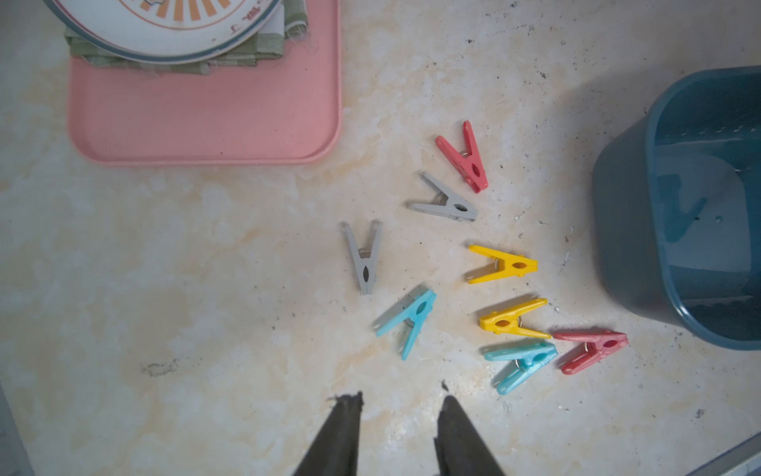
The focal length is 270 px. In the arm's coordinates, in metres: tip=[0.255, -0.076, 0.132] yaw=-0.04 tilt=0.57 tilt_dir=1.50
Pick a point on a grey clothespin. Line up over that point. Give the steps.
Grey clothespin: pixel (453, 207)
Spot straight below the gripper: (386, 332)
Offset right in the picture ≈ 0.053 m
Offset up in the picture ≈ 0.093 m
Picture right, in the arm's axes = (cos(yaw), sin(yaw)) = (cos(-0.04), sin(-0.04)) = (0.999, -0.040)
Picture up, in the arm's axes = (-sin(yaw), cos(yaw)) = (0.040, 0.999)
Move = offset right × picture right + offset up × picture up = 0.053 × (0.999, -0.040) + 0.093 × (0.040, 0.999) = (0.057, 0.091) m
Goal = tip + move = (0.255, -0.076) + (0.057, 0.091) = (0.312, 0.015) m
Distance to move = √(0.057² + 0.091²) = 0.107 m
Lined up already (within 0.02 m)? 0.107 ≥ 0.02, so no
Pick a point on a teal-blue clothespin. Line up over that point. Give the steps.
Teal-blue clothespin: pixel (416, 313)
Spot straight below the gripper: (386, 332)
Offset right in the picture ≈ 0.023 m
Offset up in the picture ≈ 0.015 m
Picture right, in the arm's axes = (cos(yaw), sin(yaw)) = (cos(-0.04), sin(-0.04)) = (0.999, -0.040)
Picture up, in the arm's axes = (-sin(yaw), cos(yaw)) = (0.040, 0.999)
Move = offset right × picture right + offset up × picture up = 0.023 × (0.999, -0.040) + 0.015 × (0.040, 0.999) = (0.024, 0.014) m
Goal = tip + move = (0.255, -0.076) + (0.024, 0.014) = (0.279, -0.062) m
Distance to move = √(0.024² + 0.014²) = 0.028 m
Lined up already (within 0.02 m)? 0.028 ≥ 0.02, so no
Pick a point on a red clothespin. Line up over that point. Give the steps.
Red clothespin: pixel (466, 161)
Spot straight below the gripper: (386, 332)
Offset right in the picture ≈ 0.065 m
Offset up in the picture ≈ 0.129 m
Picture right, in the arm's axes = (cos(yaw), sin(yaw)) = (cos(-0.04), sin(-0.04)) = (0.999, -0.040)
Picture up, in the arm's axes = (-sin(yaw), cos(yaw)) = (0.040, 0.999)
Move = offset right × picture right + offset up × picture up = 0.065 × (0.999, -0.040) + 0.129 × (0.040, 0.999) = (0.070, 0.126) m
Goal = tip + move = (0.255, -0.076) + (0.070, 0.126) = (0.325, 0.050) m
Distance to move = √(0.070² + 0.126²) = 0.144 m
Lined up already (within 0.02 m)? 0.144 ≥ 0.02, so no
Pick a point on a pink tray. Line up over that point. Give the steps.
Pink tray: pixel (262, 114)
Spot straight below the gripper: (386, 332)
Offset right in the picture ≈ -0.104 m
Offset up in the picture ≈ 0.170 m
Picture right, in the arm's axes = (cos(yaw), sin(yaw)) = (cos(-0.04), sin(-0.04)) = (0.999, -0.040)
Picture up, in the arm's axes = (-sin(yaw), cos(yaw)) = (0.040, 0.999)
Move = offset right × picture right + offset up × picture up = -0.104 × (0.999, -0.040) + 0.170 × (0.040, 0.999) = (-0.097, 0.174) m
Goal = tip + move = (0.255, -0.076) + (-0.097, 0.174) = (0.158, 0.098) m
Distance to move = √((-0.097)² + 0.174²) = 0.199 m
Lined up already (within 0.02 m)? 0.199 ≥ 0.02, so no
